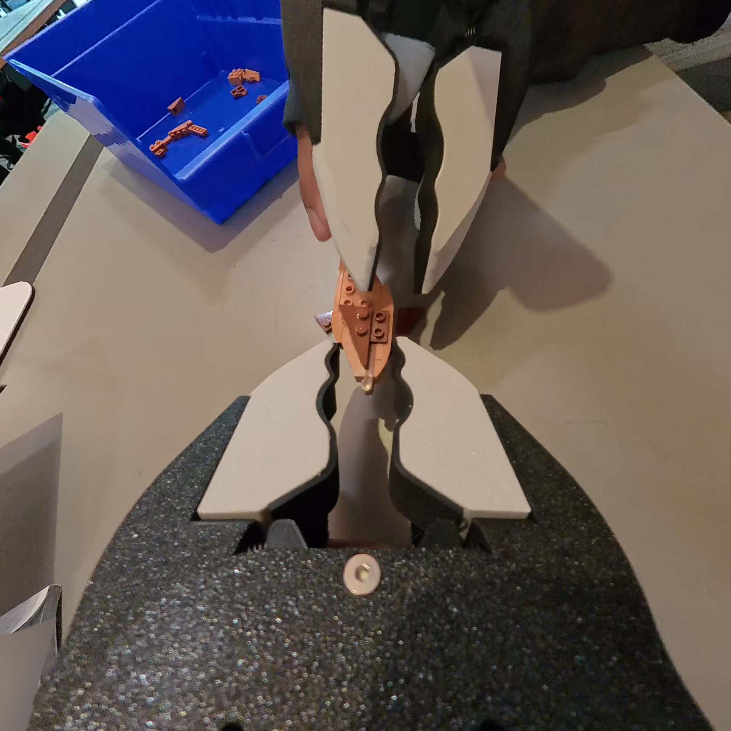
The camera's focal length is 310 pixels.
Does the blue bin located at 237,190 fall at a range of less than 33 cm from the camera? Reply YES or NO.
YES
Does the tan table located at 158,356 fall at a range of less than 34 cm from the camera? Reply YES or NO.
YES
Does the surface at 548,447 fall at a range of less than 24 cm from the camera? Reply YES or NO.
YES
